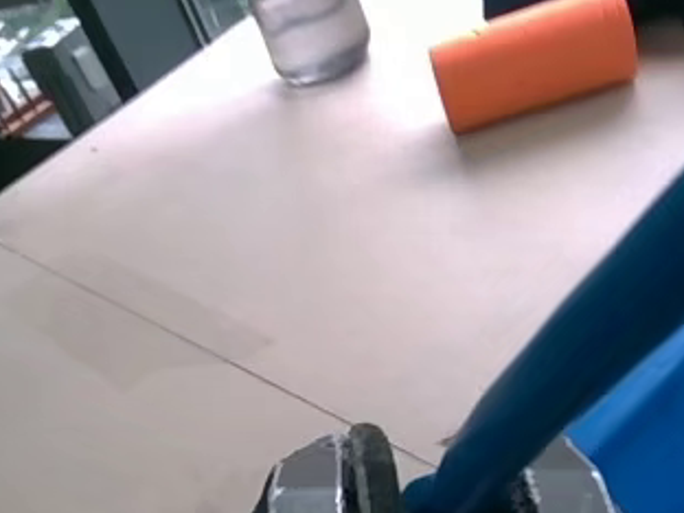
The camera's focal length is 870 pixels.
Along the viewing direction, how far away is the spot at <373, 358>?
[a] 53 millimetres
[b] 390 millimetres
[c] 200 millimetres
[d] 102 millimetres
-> b
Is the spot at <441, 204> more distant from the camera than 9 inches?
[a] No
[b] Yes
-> b
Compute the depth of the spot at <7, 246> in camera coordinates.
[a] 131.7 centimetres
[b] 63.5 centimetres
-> b
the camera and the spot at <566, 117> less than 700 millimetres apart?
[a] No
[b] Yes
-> b
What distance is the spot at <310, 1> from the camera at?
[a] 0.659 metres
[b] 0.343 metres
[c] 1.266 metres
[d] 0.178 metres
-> a
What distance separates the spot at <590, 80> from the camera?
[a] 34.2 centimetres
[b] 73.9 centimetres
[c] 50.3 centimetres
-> c
